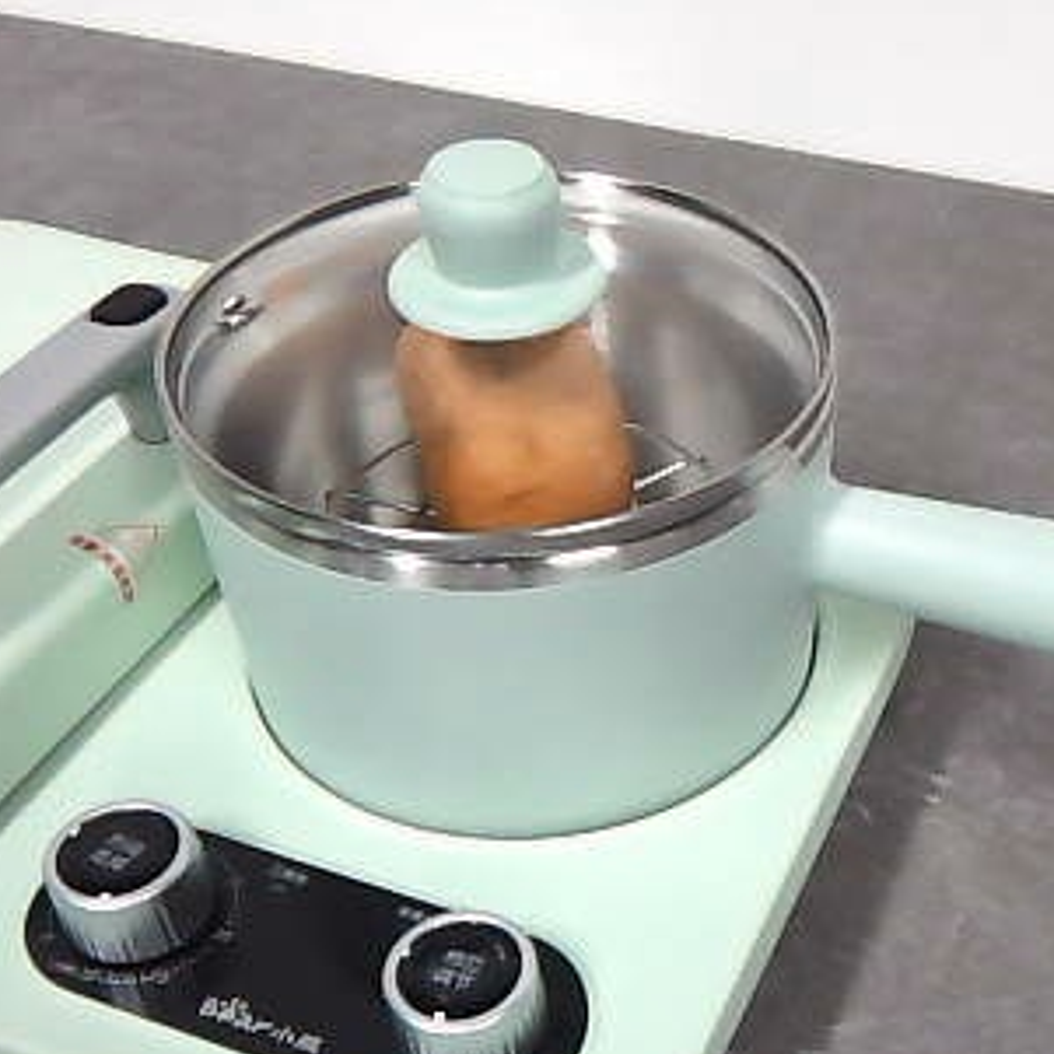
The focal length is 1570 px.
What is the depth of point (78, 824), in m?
0.356
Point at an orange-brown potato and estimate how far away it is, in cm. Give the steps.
Position in the image: (516, 421)
Edge pixels: (415, 428), (622, 423)
Apparent size = √((622 - 415)² + (428 - 423)²) = 207 px
True size ≈ 4.9 cm
Depth = focal length × true size / apparent size = 1570 × 4.9 / 207 = 37.2 cm
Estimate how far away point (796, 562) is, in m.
0.368
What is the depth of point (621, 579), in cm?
33.3
